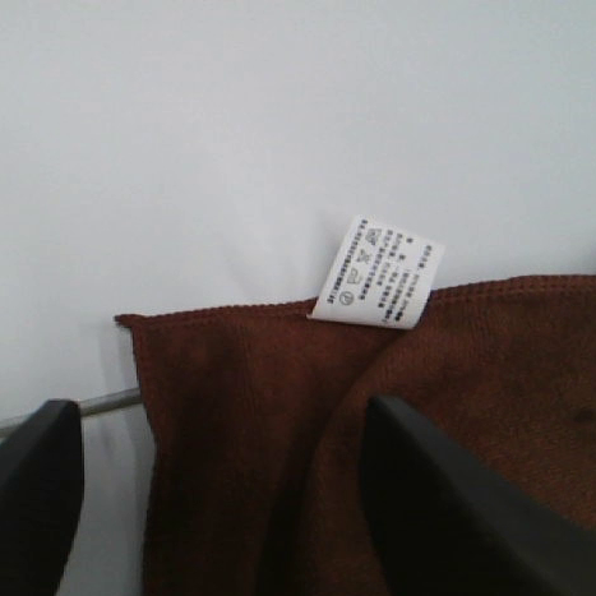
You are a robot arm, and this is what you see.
lateral correction for the dark reddish-brown towel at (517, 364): right
